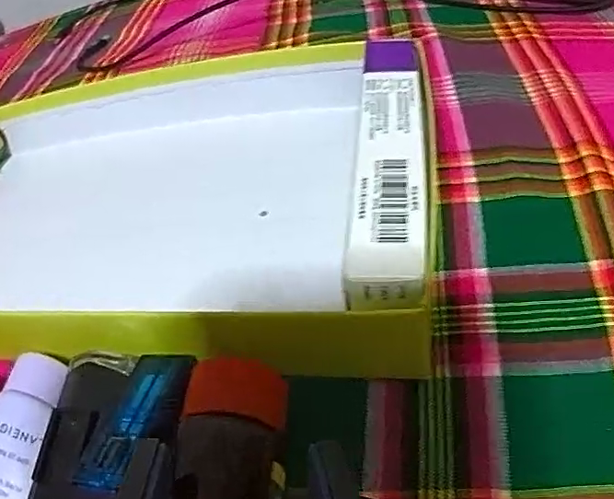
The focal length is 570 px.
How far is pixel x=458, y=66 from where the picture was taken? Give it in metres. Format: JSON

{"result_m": 0.278}

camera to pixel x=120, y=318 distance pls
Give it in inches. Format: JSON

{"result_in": 6.2}

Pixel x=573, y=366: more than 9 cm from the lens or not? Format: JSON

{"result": true}

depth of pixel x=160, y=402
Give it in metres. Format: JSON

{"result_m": 0.146}

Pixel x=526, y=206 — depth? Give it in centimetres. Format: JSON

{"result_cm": 20.2}

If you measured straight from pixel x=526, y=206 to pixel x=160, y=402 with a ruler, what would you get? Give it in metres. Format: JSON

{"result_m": 0.146}

